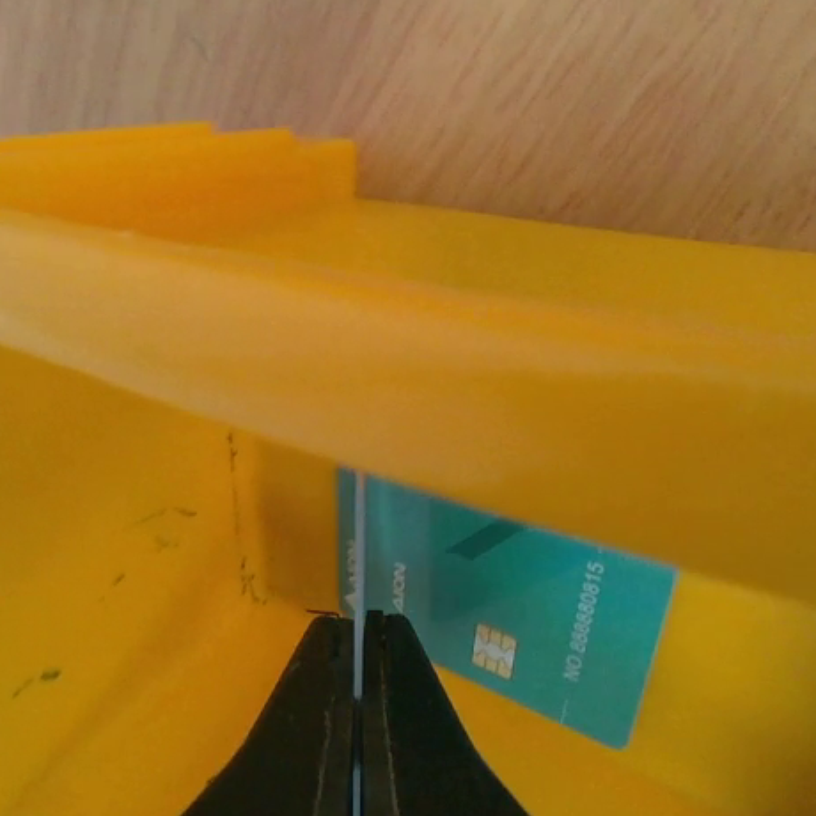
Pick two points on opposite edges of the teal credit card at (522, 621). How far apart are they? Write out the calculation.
Real size ~ 5.4 cm
Edge pixels: (376, 578), (653, 660)
Apparent size = sqrt((653 - 376)**2 + (660 - 578)**2) = 289 px
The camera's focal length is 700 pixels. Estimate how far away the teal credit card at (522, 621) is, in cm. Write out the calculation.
Depth = focal length * real size / apparent size = 700 * 5.4 / 289 = 13.1 cm
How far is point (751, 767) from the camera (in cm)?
11.8
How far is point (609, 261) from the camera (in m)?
0.082
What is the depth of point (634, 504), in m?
0.036
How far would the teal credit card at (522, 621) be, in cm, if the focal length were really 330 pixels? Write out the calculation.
Depth = focal length * real size / apparent size = 330 * 5.4 / 289 = 6.2 cm
